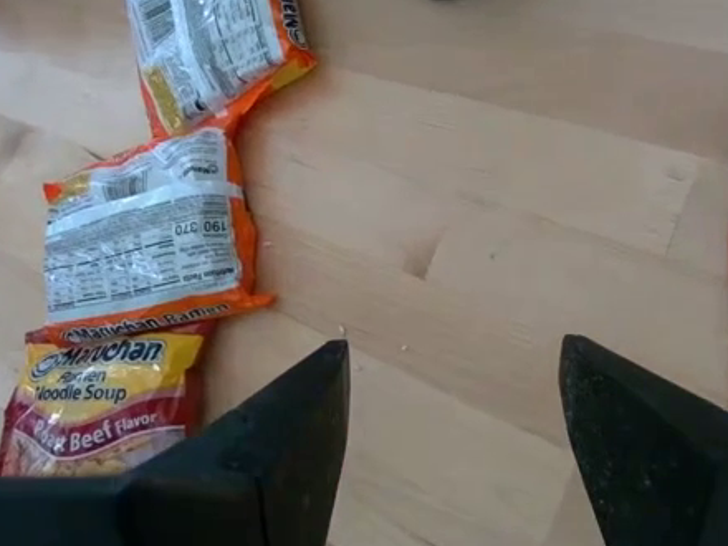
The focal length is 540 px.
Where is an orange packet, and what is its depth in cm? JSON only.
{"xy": [149, 230], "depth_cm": 29.3}
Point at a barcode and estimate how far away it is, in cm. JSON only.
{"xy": [158, 15], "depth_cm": 31.5}
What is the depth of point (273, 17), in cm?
29.1
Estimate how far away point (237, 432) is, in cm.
6.6
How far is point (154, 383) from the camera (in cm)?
28.7
